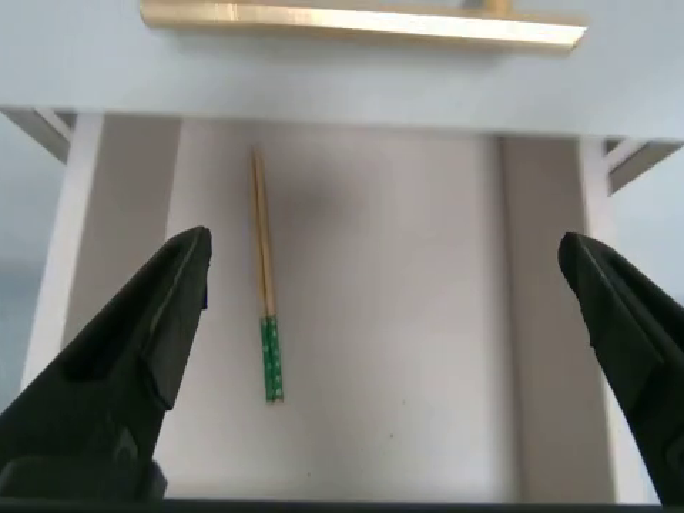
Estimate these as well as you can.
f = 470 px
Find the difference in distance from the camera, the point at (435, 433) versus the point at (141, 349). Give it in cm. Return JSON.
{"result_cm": 32.2}
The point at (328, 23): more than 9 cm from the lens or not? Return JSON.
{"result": true}
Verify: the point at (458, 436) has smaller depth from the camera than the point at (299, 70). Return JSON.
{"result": false}
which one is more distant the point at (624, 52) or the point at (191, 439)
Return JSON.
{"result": "point at (191, 439)"}
